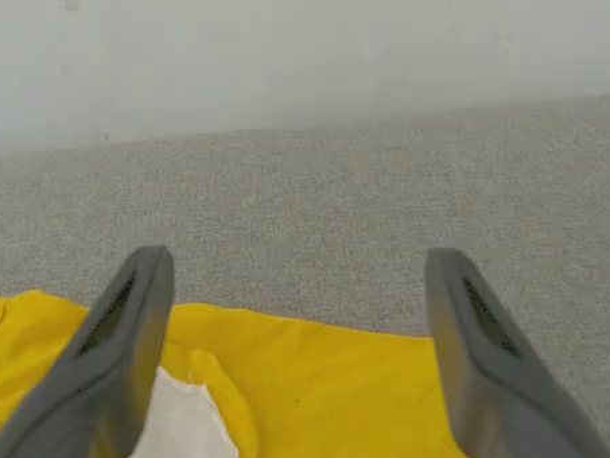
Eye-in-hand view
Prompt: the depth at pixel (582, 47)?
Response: 19.1 in

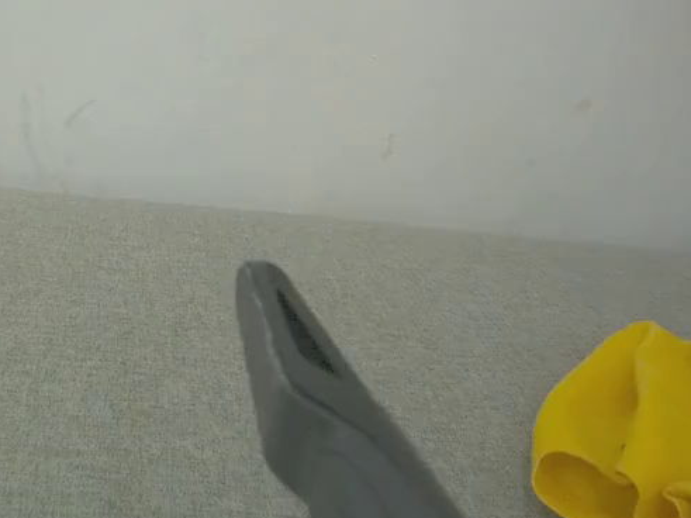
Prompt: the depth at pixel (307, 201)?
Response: 21.3 in

